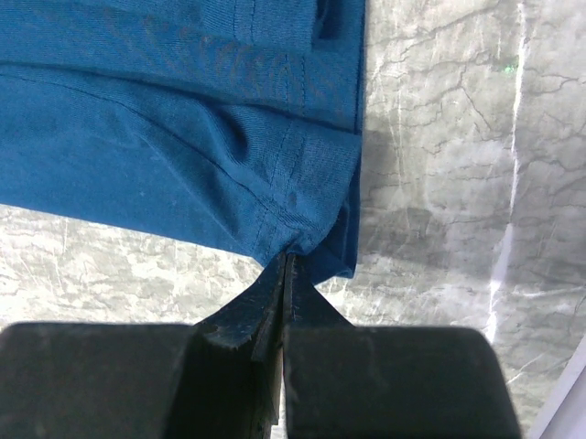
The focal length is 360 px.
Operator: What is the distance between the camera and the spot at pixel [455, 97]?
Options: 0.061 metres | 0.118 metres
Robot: 0.118 metres
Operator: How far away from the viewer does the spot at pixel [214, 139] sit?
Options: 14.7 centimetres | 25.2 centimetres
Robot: 14.7 centimetres
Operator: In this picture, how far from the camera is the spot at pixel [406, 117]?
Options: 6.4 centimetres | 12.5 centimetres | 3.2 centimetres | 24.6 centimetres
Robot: 12.5 centimetres
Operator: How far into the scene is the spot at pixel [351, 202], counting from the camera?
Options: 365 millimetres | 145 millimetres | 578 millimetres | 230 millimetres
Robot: 145 millimetres
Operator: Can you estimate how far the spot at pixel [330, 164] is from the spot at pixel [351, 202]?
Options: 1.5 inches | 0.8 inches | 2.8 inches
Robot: 0.8 inches
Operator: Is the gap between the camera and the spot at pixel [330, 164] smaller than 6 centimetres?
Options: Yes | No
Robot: No
